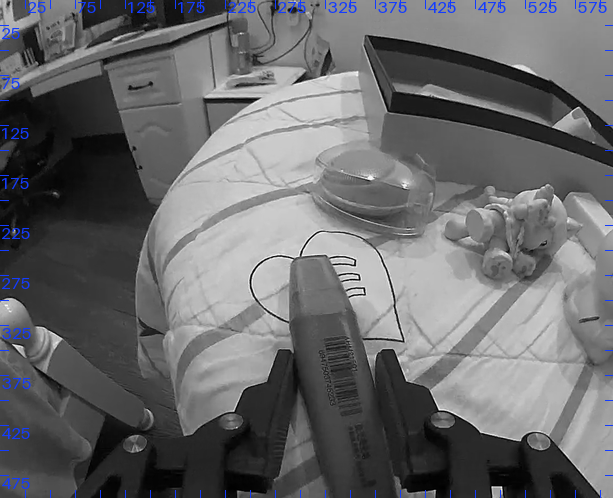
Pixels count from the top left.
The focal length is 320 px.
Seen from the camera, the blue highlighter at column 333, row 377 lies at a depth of 103 mm.
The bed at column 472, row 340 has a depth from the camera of 123 mm.
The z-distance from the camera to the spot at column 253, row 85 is 1108 mm.
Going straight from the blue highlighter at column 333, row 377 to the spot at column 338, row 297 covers 30 mm.
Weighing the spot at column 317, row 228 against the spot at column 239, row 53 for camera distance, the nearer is the spot at column 317, row 228.
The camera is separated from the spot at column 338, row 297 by 120 mm.
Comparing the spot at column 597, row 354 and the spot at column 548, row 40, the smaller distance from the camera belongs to the spot at column 597, row 354.
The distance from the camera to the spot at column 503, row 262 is 141 mm.
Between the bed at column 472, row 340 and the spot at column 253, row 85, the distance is 1216 mm.
